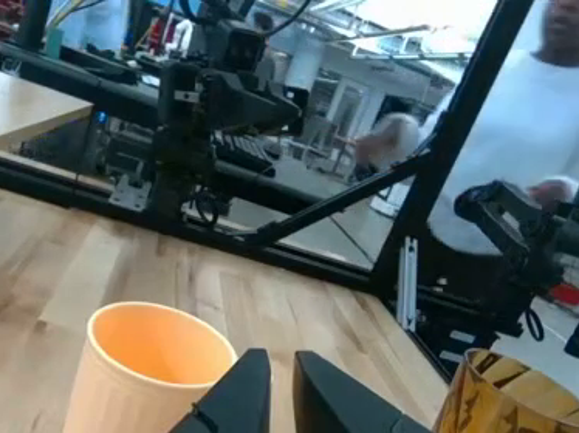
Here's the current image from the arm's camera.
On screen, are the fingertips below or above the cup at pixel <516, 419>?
Above.
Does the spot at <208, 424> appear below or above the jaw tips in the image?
Below.
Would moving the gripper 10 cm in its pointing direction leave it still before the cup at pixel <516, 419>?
Yes.
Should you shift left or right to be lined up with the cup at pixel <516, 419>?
Right.
